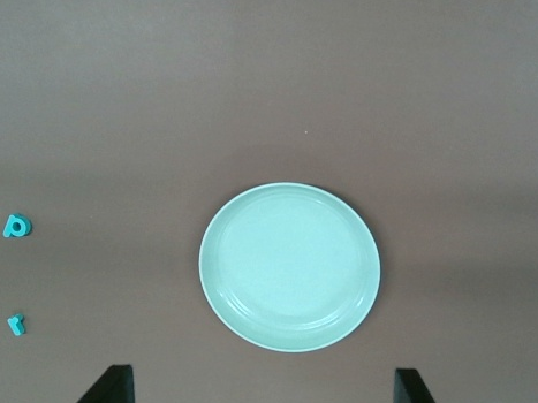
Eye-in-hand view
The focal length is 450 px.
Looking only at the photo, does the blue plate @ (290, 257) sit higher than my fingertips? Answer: yes
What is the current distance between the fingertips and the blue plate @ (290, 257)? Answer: 0.338 metres
